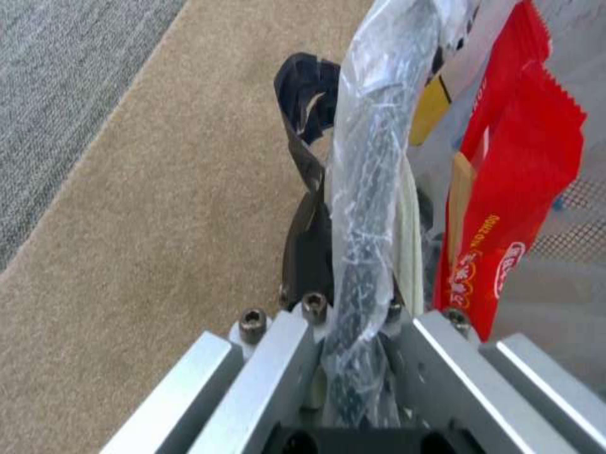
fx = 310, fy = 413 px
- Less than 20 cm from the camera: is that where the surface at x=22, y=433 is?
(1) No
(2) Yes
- 1
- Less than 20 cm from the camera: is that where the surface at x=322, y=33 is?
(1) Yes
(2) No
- 2
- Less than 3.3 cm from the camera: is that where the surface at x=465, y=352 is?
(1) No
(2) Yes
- 1
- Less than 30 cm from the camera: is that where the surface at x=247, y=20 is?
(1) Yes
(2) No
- 2
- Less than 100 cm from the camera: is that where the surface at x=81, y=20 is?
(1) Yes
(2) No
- 1
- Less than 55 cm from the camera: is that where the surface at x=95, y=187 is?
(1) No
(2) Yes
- 2
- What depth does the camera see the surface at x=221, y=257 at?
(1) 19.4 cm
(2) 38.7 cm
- 2
